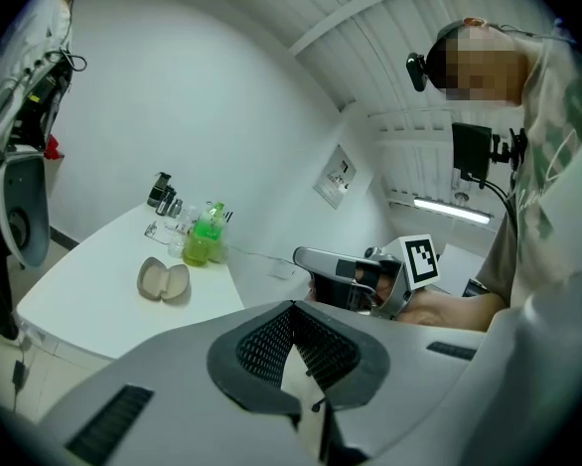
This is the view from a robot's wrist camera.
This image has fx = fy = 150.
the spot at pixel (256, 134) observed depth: 45.7 in.
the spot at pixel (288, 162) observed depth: 54.9 in.
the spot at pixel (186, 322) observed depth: 12.6 in.
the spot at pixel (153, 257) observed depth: 15.0 in.
